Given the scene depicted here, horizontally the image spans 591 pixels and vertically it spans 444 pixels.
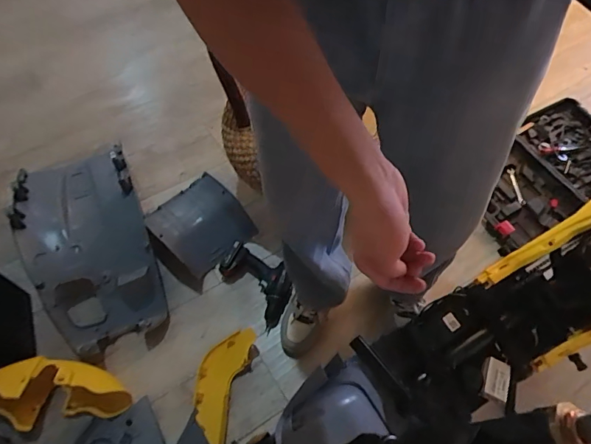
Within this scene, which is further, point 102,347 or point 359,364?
point 102,347

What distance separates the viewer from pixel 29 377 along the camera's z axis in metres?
0.959

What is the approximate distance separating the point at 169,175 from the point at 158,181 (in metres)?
0.047

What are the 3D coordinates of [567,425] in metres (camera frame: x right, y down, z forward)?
(0.223, 0.167, 0.315)

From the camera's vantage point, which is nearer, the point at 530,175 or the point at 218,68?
the point at 218,68

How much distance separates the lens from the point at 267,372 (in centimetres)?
108.5

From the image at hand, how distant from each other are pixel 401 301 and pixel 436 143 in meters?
0.595

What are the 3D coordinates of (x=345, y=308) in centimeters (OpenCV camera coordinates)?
(14.5, 24.6, 116.2)

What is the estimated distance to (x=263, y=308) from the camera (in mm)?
1175

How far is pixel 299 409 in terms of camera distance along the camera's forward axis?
555 millimetres

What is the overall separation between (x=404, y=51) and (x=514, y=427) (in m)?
0.447

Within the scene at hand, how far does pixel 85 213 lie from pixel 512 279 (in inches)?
45.85

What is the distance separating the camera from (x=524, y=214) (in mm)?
1292

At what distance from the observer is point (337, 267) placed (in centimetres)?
99.7

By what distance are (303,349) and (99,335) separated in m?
0.521

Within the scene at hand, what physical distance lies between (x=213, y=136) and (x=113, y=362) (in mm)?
787

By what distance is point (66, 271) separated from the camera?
115.0 centimetres

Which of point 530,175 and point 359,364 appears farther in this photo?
point 530,175

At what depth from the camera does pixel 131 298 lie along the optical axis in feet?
3.653

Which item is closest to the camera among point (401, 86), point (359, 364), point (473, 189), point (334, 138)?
point (334, 138)

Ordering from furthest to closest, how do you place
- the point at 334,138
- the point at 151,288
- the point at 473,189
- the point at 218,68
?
the point at 151,288
the point at 218,68
the point at 473,189
the point at 334,138

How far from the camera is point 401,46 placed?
20.77 inches

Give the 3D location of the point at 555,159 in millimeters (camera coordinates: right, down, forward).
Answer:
(910, -218, 1403)
